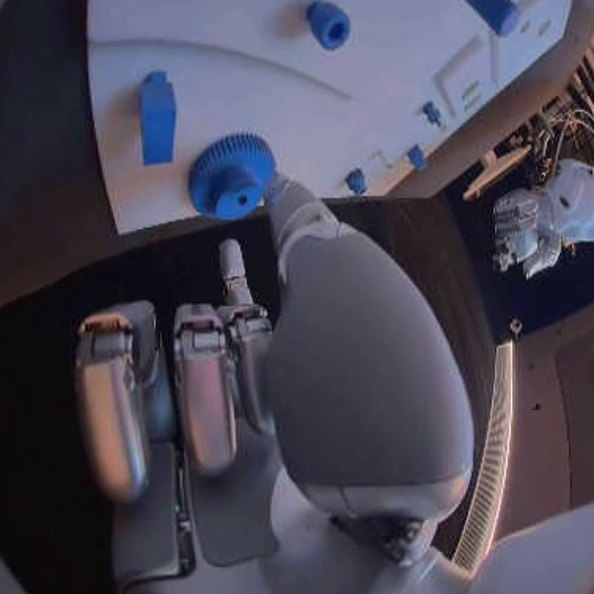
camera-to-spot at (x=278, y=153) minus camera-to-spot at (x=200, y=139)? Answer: by 4.5 cm
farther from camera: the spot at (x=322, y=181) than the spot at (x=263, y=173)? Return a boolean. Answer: true
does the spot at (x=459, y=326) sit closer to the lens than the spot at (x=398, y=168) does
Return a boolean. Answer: false
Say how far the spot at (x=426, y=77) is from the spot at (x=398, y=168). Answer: The distance is about 16.0 cm.
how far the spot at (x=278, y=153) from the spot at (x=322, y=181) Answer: It comes to 8.2 cm.
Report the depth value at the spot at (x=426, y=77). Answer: It's 11.5 cm away.
